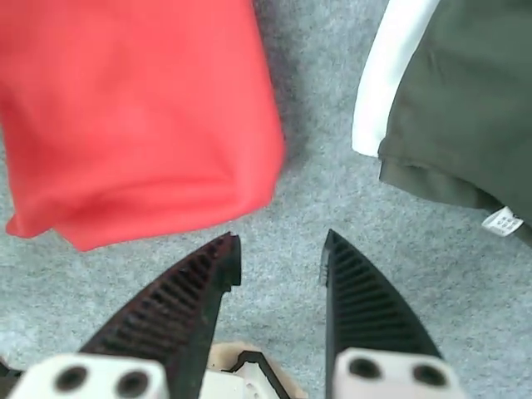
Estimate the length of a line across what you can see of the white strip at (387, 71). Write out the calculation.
Real span ≈ 1.7 cm
Edges: (366, 63), (401, 77)
Apparent span = √((401 - 366)² + (77 - 63)²) = 38 px
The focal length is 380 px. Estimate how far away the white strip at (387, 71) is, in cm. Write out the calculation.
Depth = focal length × real span / apparent span = 380 × 1.7 / 38 = 17.0 cm
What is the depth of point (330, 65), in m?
0.181
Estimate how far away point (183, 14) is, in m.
0.174
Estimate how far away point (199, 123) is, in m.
0.192
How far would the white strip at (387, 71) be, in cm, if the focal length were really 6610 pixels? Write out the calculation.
Depth = focal length × real span / apparent span = 6610 × 1.7 / 38 = 295.7 cm
